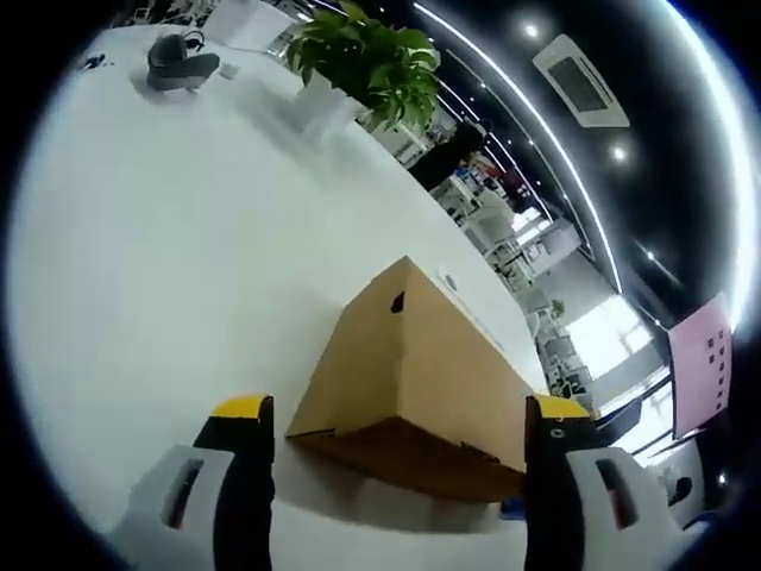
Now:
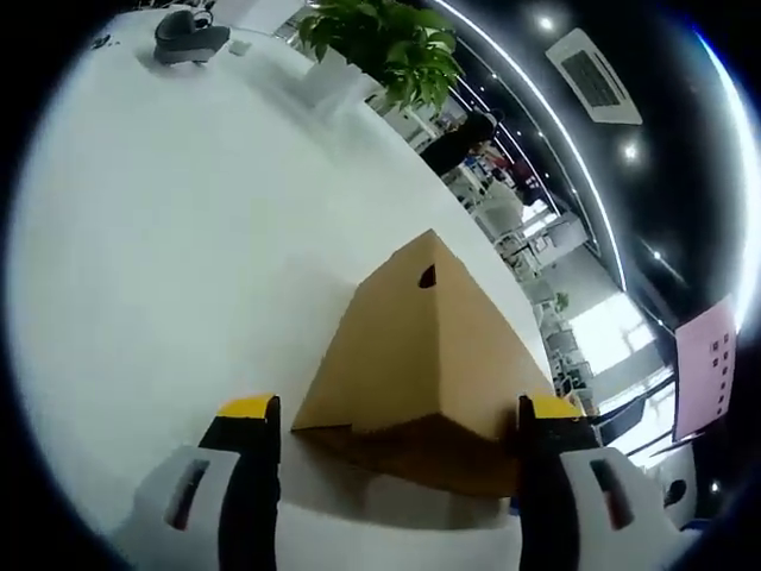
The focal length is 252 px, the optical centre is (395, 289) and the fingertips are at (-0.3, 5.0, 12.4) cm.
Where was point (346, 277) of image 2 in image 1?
[333, 299]
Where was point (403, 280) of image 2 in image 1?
[379, 304]
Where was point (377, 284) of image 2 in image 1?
[358, 308]
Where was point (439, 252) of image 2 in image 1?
[411, 278]
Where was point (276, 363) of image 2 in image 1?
[268, 378]
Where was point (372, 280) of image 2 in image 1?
[355, 303]
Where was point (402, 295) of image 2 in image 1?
[377, 319]
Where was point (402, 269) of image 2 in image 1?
[378, 295]
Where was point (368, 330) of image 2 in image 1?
[347, 348]
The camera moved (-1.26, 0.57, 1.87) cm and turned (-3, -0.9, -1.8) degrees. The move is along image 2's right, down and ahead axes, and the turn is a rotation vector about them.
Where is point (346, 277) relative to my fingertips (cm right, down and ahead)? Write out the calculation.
Match in image 1: (333, 299)
Lens distortion: small
With the camera's turn undone = (333, 299) rotated by (3, 0.9, 1.8) degrees = (337, 284)
Parallax in x = 337 − 346 = -9 px, too small to triangulate
Depth ≈ 23.2 cm
Right of the camera = (x − centre x) × depth ÷ focal length = (346 − 395) × 23.2 ÷ 252 = -4.5 cm
Down from the camera = (y − centre y) × depth ÷ focal length = (277 − 289) × 23.2 ÷ 252 = -1.1 cm
Offset = (right, down, depth) − fingertips = (-4.5, -1.1, 23.2) − (-0.3, 5.0, 12.4) = (-4.2, -6.1, 10.8) cm
Between the fingers? no
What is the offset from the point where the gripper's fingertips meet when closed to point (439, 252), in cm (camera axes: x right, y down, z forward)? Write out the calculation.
Match in image 1: (411, 278)
Lens distortion: small
With the camera's turn undone = (411, 278) rotated by (3, 0.9, 1.8) degrees = (416, 265)
Parallax in x = 416 − 439 = -23 px
Pixels from centre = 416 − 395 = 21 px
Depth = (focal length × move right − pixels from centre × move ahead) ÷ parallax = (252 × (-1.26) − 21 × 1.87) ÷ (-23) = (-317.52 − 39.27) ÷ (-23) = -356.79 ÷ (-23) = 15.5 cm
Right of the camera = (x − centre x) × depth ÷ focal length = (439 − 395) × 15.5 ÷ 252 = 2.7 cm
Down from the camera = (y − centre y) × depth ÷ focal length = (252 − 289) × 15.5 ÷ 252 = -2.3 cm
Offset = (right, down, depth) − fingertips = (2.7, -2.3, 15.5) − (-0.3, 5.0, 12.4) = (3.0, -7.3, 3.1) cm
Between the fingers? no
